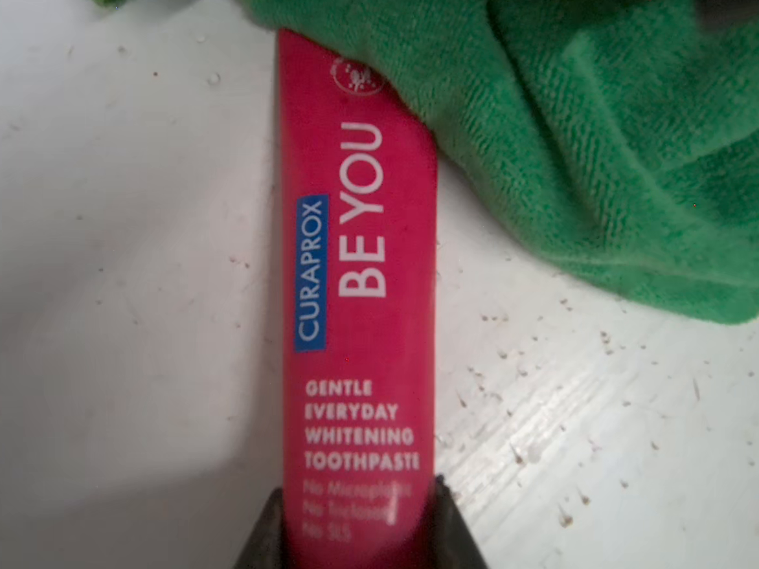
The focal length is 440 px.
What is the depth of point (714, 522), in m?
0.105
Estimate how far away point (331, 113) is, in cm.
9.9
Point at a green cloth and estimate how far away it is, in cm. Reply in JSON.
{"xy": [675, 156], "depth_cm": 8.4}
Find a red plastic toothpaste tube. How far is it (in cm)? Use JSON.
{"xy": [356, 145], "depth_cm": 9.7}
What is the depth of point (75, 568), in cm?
9.2
